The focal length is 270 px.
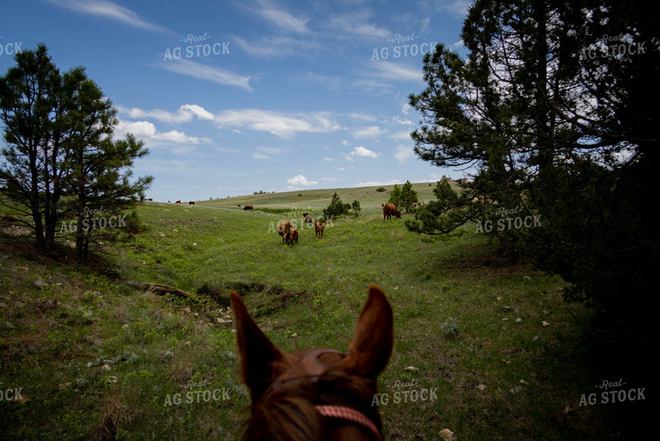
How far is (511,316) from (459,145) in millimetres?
6710

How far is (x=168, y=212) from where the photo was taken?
28438 millimetres

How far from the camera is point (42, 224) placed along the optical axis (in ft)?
35.0

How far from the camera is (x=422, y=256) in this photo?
48.3 feet

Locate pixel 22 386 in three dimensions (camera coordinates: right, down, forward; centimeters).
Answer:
(-511, 275, 450)

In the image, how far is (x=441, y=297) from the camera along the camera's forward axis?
9.48 metres

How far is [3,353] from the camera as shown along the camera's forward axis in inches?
200

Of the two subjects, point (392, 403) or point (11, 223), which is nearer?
point (392, 403)

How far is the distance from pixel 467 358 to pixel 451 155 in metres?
8.63

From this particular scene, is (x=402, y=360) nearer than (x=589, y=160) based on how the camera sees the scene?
No

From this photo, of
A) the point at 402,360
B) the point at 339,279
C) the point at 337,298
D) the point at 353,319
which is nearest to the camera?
the point at 402,360

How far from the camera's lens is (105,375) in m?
5.18

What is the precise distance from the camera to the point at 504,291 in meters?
9.03

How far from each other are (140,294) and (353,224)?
785 inches

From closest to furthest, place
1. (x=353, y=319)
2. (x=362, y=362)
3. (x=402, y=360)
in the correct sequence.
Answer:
1. (x=362, y=362)
2. (x=402, y=360)
3. (x=353, y=319)

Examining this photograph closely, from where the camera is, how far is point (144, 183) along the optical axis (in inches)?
461

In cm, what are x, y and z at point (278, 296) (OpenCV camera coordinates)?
(-202, 296, 1062)

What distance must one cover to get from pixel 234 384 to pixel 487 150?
7322 mm

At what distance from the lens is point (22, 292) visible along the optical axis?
7.22m

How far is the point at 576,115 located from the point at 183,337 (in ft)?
30.1

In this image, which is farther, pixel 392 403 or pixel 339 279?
pixel 339 279

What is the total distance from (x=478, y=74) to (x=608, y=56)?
276 inches

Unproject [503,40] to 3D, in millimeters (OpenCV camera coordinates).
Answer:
(6194, -6427, 9695)
